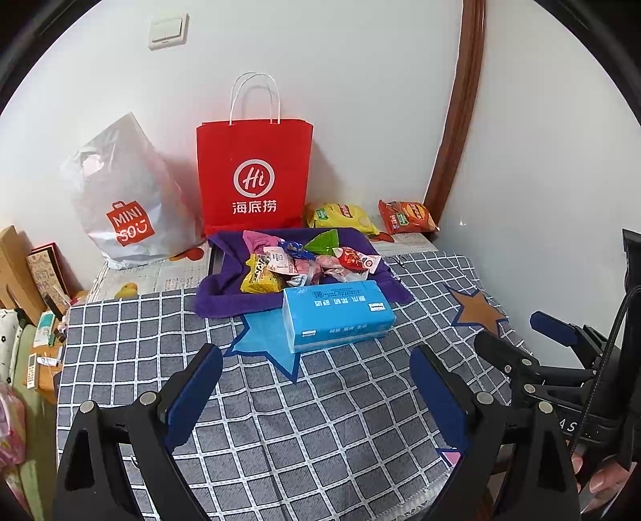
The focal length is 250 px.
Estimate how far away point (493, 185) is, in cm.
52.3
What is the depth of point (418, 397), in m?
0.304
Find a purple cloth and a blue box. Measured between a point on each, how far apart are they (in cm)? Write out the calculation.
Purple cloth: at (219, 297), depth ≈ 36.6 cm
Blue box: at (325, 315), depth ≈ 33.9 cm
Gap in the image plane ≈ 16.6 cm
Depth gap = 36.6 − 33.9 = 2.7 cm
Total distance = √(gap in the image plane² + depth gap²) = √(16.6² + 2.7²) = 16.8 cm
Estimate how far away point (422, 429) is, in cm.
27.1
